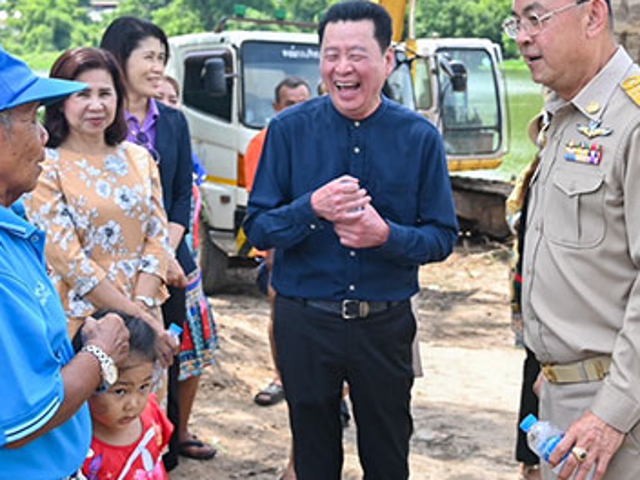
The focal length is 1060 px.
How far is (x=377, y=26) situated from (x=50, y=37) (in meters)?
72.2

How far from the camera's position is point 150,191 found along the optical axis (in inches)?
157

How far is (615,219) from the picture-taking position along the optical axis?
2705mm

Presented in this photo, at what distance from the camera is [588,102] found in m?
2.81

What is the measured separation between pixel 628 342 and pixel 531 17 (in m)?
0.88

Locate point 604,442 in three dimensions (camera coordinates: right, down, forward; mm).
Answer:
(695, 497, 2630)

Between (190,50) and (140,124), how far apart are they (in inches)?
256

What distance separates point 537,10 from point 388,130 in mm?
852

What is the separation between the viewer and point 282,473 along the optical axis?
536 cm

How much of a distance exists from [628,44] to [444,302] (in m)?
2.99

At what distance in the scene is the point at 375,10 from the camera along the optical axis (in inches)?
138

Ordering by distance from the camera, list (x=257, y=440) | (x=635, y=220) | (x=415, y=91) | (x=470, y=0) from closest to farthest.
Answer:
1. (x=635, y=220)
2. (x=257, y=440)
3. (x=415, y=91)
4. (x=470, y=0)

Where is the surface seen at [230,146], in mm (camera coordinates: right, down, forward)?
(-888, -920, 10414)

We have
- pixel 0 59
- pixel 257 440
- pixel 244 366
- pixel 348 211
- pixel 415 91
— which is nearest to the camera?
pixel 0 59

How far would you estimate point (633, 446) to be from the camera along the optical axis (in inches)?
106

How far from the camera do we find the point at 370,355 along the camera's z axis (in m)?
3.45

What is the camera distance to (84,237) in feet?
12.5

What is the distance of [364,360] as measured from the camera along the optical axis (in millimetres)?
3448

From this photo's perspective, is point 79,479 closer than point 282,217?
Yes

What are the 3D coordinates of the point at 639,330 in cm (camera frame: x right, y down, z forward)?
(77, 22, 261)

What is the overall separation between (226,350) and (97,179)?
4.16 meters

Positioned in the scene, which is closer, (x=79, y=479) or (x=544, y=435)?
(x=79, y=479)

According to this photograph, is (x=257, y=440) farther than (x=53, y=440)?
Yes
